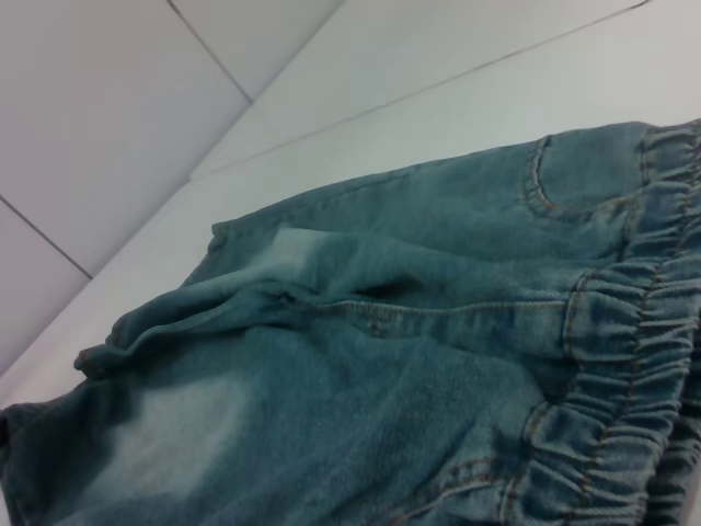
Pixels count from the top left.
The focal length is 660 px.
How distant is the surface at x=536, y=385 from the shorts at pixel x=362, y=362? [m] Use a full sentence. The direct distance between the shorts at pixel x=362, y=362 and the surface at x=536, y=385 works out to 0.109 metres.
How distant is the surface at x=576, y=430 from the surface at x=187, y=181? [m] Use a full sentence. The direct distance between the surface at x=187, y=181 and the surface at x=576, y=430 works out to 0.875 metres.
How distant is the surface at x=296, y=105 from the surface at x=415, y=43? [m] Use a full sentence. The direct distance between the surface at x=415, y=43 and the surface at x=296, y=105 works out to 0.210 metres.
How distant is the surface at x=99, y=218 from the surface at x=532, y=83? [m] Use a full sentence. The direct distance between the surface at x=532, y=83 and the surface at x=99, y=218 works out to 0.673 metres.
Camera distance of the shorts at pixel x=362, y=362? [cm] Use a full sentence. The shorts at pixel x=362, y=362 has a depth from the camera of 34.6 centimetres.
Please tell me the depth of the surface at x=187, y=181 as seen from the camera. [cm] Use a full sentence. From the viewpoint of this photo, the surface at x=187, y=181 is 102.0 centimetres away.
